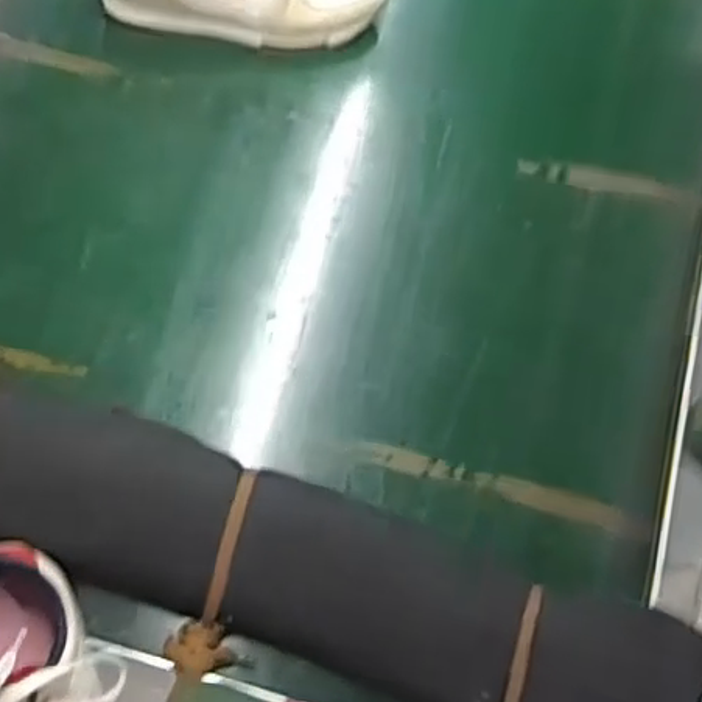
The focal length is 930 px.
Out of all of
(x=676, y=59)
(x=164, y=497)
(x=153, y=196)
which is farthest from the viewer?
(x=676, y=59)

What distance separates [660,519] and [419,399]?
0.765ft

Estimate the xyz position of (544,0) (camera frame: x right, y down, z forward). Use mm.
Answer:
(209, -384, 1095)

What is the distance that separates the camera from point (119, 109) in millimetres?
944

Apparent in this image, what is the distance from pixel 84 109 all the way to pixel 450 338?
16.97 inches

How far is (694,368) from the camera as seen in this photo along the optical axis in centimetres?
88.8

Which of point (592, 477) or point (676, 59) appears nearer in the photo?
point (592, 477)

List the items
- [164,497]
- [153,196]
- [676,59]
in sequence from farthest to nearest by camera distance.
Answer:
1. [676,59]
2. [153,196]
3. [164,497]

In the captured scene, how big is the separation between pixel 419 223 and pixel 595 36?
0.312m

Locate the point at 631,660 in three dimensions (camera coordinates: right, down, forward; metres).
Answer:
(0.229, 0.256, 0.779)

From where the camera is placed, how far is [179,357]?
34.56 inches

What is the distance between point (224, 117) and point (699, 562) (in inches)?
23.93

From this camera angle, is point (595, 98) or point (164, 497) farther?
point (595, 98)

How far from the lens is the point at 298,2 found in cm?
95.4

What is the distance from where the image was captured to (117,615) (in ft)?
2.643

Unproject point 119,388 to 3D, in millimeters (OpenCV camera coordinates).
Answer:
(-213, 34, 838)

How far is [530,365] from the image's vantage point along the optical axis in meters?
0.906

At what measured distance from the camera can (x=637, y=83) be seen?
105.5 centimetres

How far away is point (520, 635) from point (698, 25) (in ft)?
2.235

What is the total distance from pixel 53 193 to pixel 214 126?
175 millimetres

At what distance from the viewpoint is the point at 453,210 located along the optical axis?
0.958 m

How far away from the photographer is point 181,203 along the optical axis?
93.6cm

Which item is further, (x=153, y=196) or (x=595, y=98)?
(x=595, y=98)
